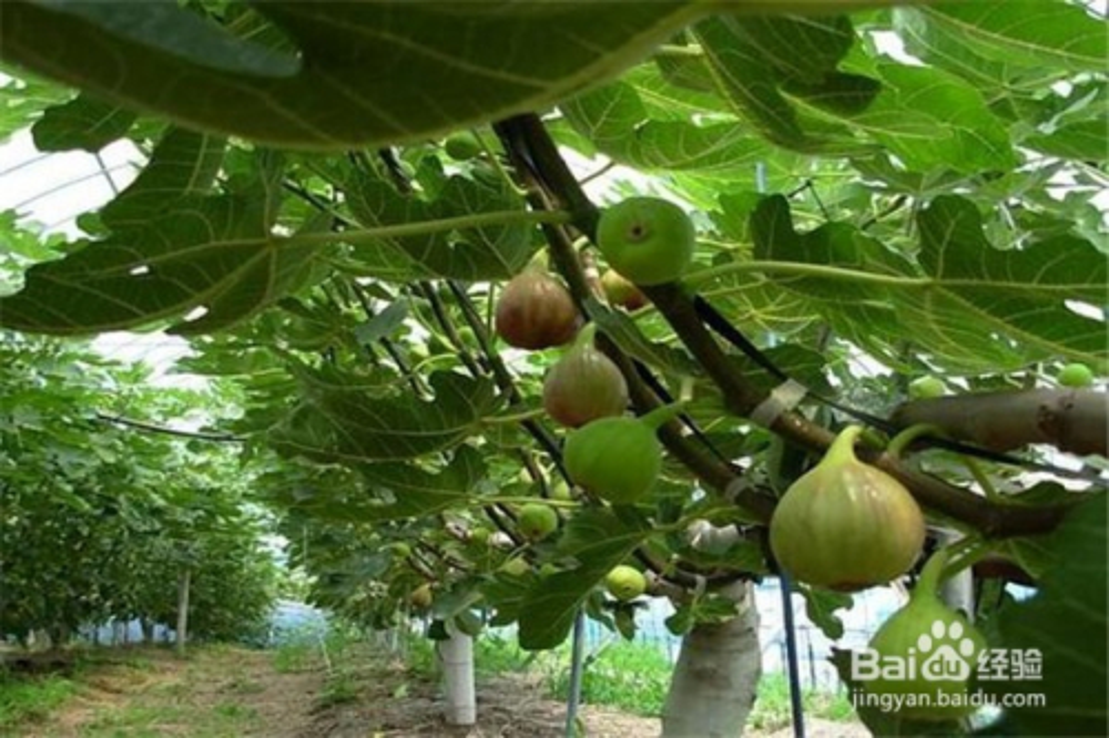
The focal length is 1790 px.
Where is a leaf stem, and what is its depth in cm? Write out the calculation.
Position in the image: (431, 227)
Endpoints: (280, 240), (568, 213)
Span in the image = sqrt((568 - 280)^2 + (240 - 213)^2) = 289 px
Physical span: about 11.7 cm
Depth = focal length * physical span / span in the image = 1790 * 11.7 / 289 = 72.5 cm
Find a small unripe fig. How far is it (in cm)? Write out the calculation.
Position in the image: (923, 654)
Endpoints: (917, 719), (939, 552)
Span in the image = sqrt((939 - 917)^2 + (719 - 552)^2) = 168 px
Physical span: about 6.1 cm
Depth = focal length * physical span / span in the image = 1790 * 6.1 / 168 = 65.0 cm
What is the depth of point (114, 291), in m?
0.753
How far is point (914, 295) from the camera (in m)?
0.756
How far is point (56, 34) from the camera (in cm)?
58.7
